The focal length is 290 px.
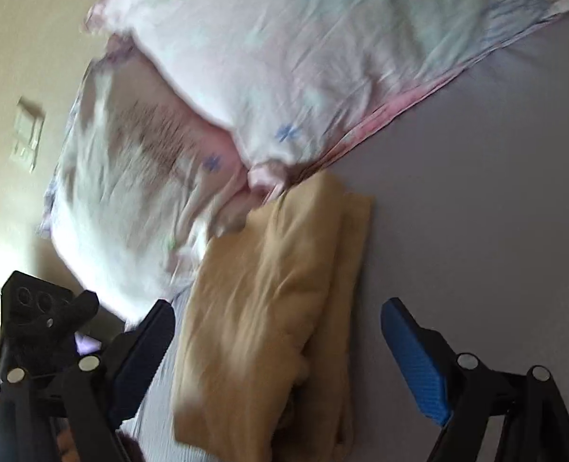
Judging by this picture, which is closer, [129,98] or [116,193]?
[129,98]

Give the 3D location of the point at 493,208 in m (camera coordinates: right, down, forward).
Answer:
(0.139, -0.015, 0.158)

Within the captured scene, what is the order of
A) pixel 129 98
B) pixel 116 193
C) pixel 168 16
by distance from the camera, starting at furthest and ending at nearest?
pixel 116 193
pixel 129 98
pixel 168 16

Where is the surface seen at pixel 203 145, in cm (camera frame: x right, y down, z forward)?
(-10.2, -10.8, 34.7)

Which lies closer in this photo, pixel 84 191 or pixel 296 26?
pixel 296 26

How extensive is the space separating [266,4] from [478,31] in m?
0.193

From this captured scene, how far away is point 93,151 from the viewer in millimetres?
332

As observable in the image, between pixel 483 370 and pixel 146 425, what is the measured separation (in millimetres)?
509

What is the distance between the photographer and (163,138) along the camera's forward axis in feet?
1.086

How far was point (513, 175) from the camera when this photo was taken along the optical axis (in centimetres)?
15.2

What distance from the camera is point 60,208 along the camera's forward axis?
1.344 feet

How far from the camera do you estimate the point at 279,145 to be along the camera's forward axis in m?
0.302

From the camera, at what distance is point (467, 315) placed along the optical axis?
14.3 cm

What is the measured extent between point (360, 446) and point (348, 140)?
0.946ft

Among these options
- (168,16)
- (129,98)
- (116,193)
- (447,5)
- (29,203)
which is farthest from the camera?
(29,203)

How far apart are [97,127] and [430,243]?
404 millimetres

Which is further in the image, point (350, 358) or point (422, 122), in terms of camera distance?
point (422, 122)

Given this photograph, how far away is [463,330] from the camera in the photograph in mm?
141

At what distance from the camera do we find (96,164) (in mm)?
340

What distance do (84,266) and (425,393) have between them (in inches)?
24.12

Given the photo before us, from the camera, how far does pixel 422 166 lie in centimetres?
22.3

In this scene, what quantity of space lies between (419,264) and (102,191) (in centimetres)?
40.4

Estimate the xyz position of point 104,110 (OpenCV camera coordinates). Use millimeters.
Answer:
(-234, -157, 304)
